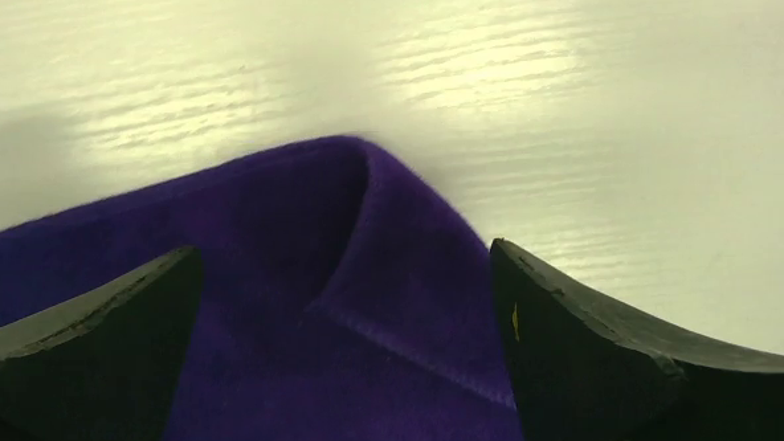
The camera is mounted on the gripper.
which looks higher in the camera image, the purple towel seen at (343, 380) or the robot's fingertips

The robot's fingertips.

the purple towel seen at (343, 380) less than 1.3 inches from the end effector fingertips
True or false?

False.

